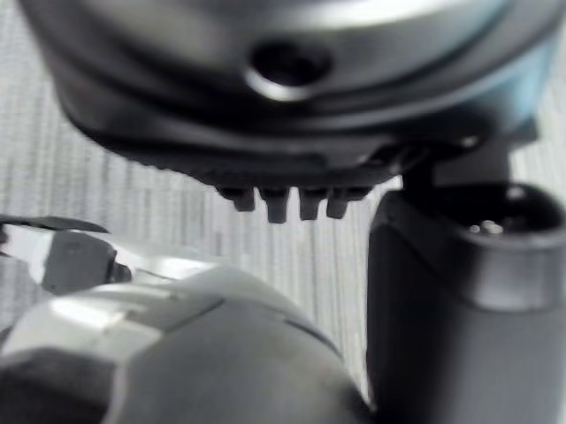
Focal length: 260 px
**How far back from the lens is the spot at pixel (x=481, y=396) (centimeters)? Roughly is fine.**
~4 centimeters

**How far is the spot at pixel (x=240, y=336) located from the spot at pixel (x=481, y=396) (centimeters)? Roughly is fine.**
~6 centimeters

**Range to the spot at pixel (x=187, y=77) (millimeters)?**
~41 millimeters

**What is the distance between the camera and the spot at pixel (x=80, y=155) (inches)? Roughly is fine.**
~19 inches

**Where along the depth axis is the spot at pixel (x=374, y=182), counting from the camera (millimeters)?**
~82 millimeters

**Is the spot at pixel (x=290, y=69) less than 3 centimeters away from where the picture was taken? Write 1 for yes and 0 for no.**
0

